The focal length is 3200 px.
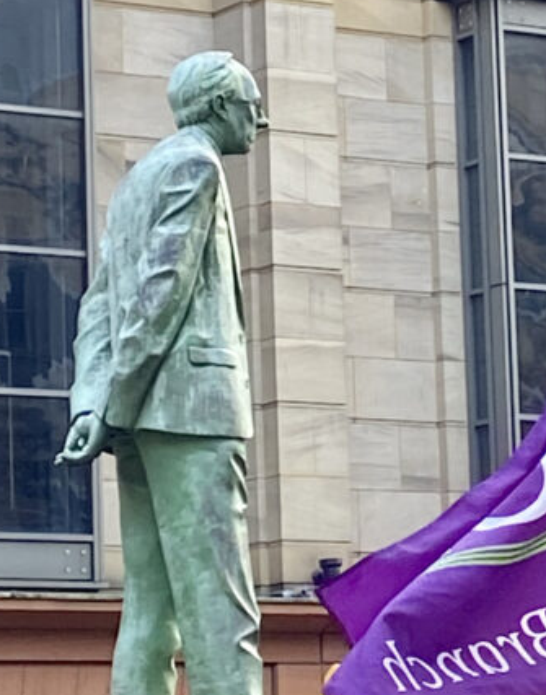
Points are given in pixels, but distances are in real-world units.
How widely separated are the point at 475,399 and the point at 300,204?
2.56m

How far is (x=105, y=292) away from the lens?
11288mm

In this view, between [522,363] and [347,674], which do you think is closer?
[347,674]

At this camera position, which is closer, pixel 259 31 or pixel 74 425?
pixel 74 425

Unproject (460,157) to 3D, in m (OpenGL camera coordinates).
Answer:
(1.71, 1.74, -29.14)

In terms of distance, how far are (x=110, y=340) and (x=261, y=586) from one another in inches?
640

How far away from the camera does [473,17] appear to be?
95.0ft

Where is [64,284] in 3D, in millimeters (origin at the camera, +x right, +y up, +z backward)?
(-1750, 534, -26937)

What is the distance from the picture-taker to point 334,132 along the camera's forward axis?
92.4 feet

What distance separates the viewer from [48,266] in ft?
88.0

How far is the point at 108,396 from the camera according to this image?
10.8m

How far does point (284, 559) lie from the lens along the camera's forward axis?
89.0ft

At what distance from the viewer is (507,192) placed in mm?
28740

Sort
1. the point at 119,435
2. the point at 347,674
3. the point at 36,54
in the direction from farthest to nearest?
the point at 36,54, the point at 119,435, the point at 347,674

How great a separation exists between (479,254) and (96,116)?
12.5 ft

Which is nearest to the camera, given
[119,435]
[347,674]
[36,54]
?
[347,674]

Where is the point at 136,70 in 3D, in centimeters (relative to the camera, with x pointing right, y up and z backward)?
(-120, 242, -2801)

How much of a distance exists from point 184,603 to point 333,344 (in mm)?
16888

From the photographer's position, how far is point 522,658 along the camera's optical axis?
914 centimetres

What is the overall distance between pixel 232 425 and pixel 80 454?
529 mm

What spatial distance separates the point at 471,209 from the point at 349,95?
1.56 metres

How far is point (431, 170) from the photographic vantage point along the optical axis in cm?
2904

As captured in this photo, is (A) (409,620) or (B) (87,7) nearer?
(A) (409,620)
